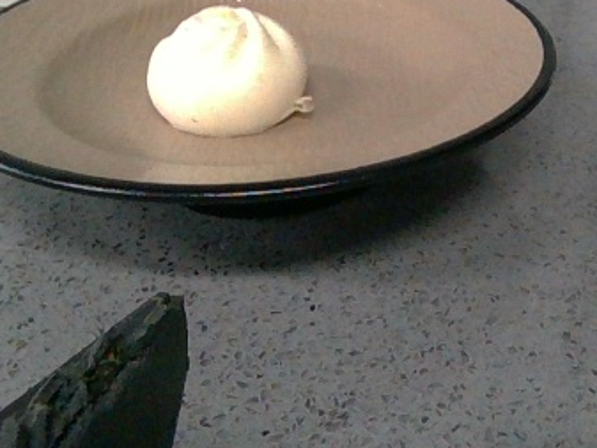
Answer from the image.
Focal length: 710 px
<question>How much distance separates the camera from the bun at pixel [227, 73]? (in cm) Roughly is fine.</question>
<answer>24 cm</answer>
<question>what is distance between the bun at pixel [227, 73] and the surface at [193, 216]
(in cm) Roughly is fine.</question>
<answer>5 cm</answer>
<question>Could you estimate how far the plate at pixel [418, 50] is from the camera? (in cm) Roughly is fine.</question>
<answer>30 cm</answer>
